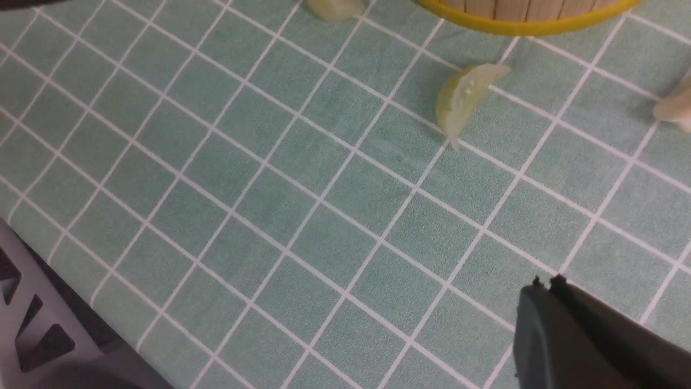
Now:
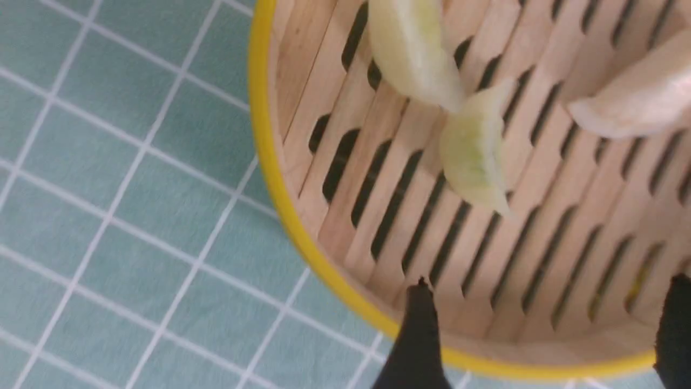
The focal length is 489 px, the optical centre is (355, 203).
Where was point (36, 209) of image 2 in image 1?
out of view
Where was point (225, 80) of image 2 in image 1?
out of view
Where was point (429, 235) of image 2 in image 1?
out of view
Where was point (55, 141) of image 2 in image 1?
out of view
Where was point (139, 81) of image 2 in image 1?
out of view
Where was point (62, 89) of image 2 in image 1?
out of view
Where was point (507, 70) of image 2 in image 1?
out of view
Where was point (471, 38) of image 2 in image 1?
out of view
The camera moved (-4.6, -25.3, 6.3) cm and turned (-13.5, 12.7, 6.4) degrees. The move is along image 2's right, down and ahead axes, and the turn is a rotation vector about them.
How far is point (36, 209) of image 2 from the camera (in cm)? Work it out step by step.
In image 1: out of view, so can't triangulate
Estimated depth ~ 22.6 cm
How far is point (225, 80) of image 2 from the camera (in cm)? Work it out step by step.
In image 1: out of view, so can't triangulate
Estimated depth ~ 21.8 cm
